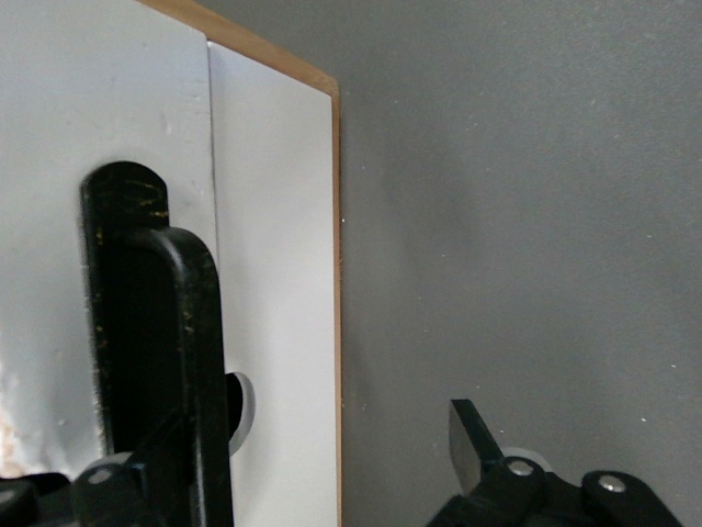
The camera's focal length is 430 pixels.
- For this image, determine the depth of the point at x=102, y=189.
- 0.129 m
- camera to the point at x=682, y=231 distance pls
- 0.202 m
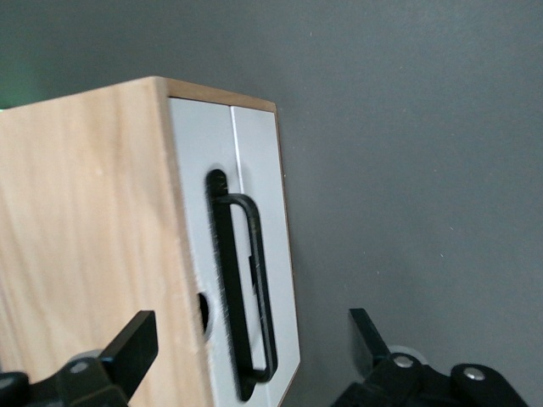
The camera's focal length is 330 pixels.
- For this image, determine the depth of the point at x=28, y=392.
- 0.099 m
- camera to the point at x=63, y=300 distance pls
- 0.282 m
